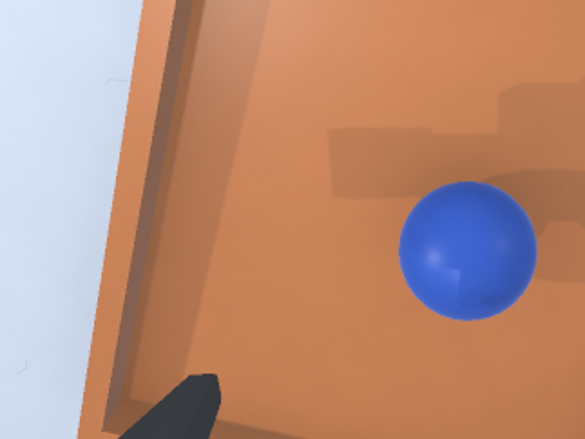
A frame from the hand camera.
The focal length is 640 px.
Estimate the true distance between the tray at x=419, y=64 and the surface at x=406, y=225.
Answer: 4.6 cm
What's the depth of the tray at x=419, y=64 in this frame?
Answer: 17.5 cm
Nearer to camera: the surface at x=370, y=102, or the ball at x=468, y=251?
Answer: the ball at x=468, y=251
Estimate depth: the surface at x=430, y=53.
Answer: 17.3 cm
